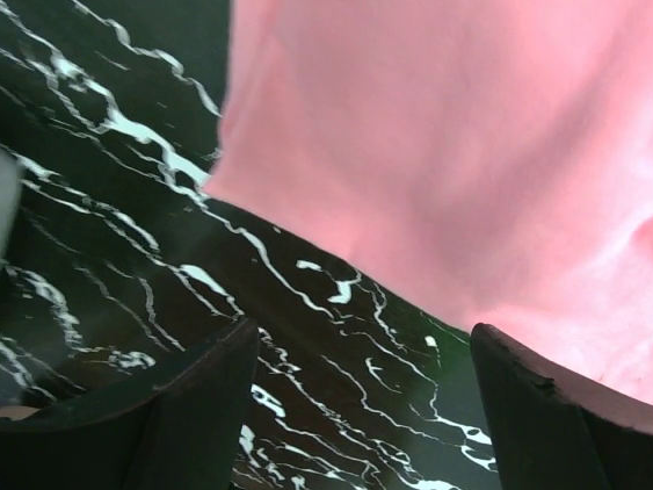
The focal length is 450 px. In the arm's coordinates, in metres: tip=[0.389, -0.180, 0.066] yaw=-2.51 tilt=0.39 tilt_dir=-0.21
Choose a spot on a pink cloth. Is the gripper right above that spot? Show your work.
Pink cloth: pixel (520, 157)
Spot straight below the gripper: (399, 253)
Offset right in the image ≈ 0.041 m
Offset up in the image ≈ 0.047 m
Image right, in the arm's axes = (cos(yaw), sin(yaw)) = (cos(-2.51), sin(-2.51)) = (-0.807, -0.590)
Image up, in the arm's axes = (-sin(yaw), cos(yaw)) = (0.590, -0.807)
Move = offset right · image right + offset up · image up = 0.041 · (-0.807, -0.590) + 0.047 · (0.590, -0.807) = (-0.005, -0.062) m
Goal = tip + move = (0.389, -0.180) + (-0.005, -0.062) = (0.384, -0.242) m
Length of the move = √((-0.005)² + (-0.062)²) = 0.062 m
Lined up (within 0.02 m)? 0.062 ≥ 0.02, so no
